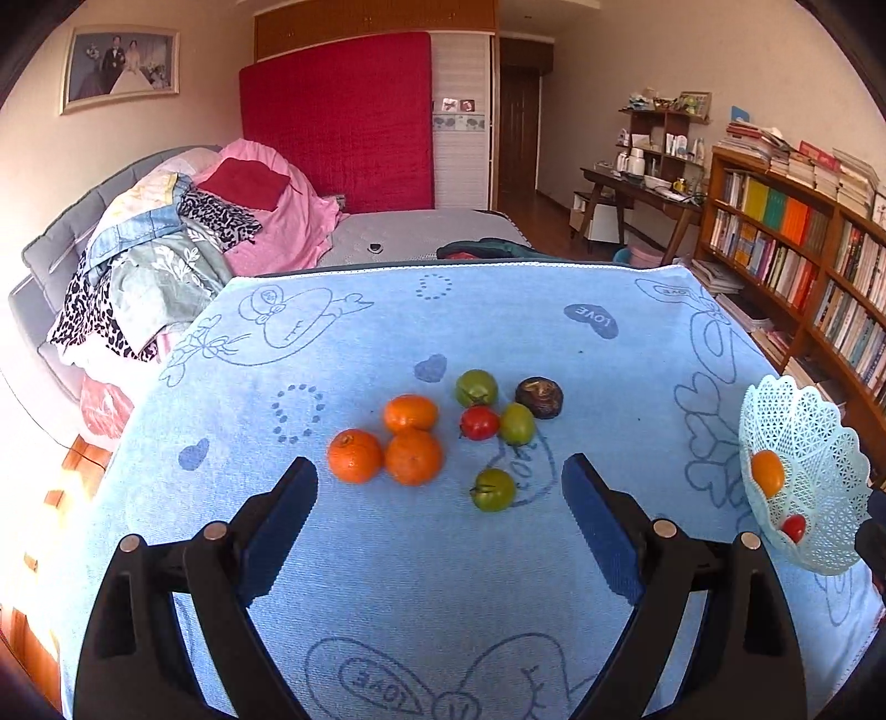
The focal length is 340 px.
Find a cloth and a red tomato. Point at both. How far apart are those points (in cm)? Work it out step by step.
Cloth: at (413, 601), depth ≈ 16.9 cm
Red tomato: at (478, 423), depth ≈ 25.2 cm
Offset across the image ≈ 10.7 cm
Depth offset = 25.2 - 16.9 = 8.3 cm
Distance = sqrt(offset across the image^2 + depth offset^2) = sqrt(10.7^2 + 8.3^2) = 13.5 cm
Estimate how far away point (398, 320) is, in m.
0.38
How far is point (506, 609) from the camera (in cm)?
16.4
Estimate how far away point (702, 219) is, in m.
1.28
